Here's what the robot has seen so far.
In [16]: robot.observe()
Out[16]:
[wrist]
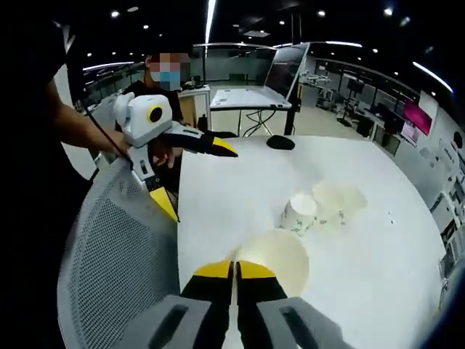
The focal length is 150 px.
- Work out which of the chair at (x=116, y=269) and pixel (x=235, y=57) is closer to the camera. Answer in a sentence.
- Weighing the chair at (x=116, y=269) against pixel (x=235, y=57) for camera distance, the nearer is the chair at (x=116, y=269).
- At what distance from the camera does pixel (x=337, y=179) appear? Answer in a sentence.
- Relative to the camera, pixel (x=337, y=179) sits at a depth of 409 millimetres.
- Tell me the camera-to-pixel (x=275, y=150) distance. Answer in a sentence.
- Pixel (x=275, y=150) sits 509 millimetres from the camera.
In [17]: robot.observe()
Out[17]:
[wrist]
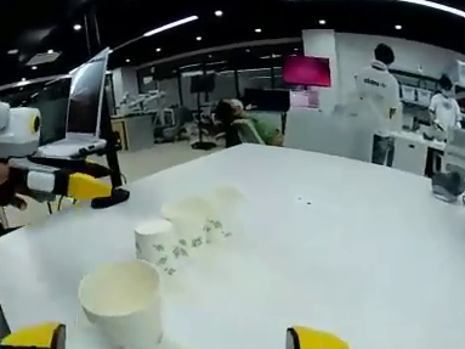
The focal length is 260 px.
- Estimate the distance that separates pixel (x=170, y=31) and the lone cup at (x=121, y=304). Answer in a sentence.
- As the crow flies, pixel (x=170, y=31) to the lone cup at (x=121, y=304) is 5959 millimetres.
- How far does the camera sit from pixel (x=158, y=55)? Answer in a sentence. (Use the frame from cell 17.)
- From where the picture was taken, pixel (x=158, y=55) is about 5100 millimetres away.
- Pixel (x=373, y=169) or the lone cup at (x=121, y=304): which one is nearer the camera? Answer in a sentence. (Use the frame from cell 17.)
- In the depth comparison of pixel (x=373, y=169) and the lone cup at (x=121, y=304), the closer one is the lone cup at (x=121, y=304).
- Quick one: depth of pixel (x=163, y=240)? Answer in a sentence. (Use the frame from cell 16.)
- The z-distance from the camera to pixel (x=163, y=240) is 273 millimetres.
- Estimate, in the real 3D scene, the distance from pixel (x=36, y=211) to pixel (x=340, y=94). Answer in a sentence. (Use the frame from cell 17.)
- The vector from pixel (x=36, y=211) to pixel (x=340, y=94) has a length of 5432 millimetres.
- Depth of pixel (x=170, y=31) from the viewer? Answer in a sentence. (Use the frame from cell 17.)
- The estimated depth of pixel (x=170, y=31) from the camera is 5002 millimetres.
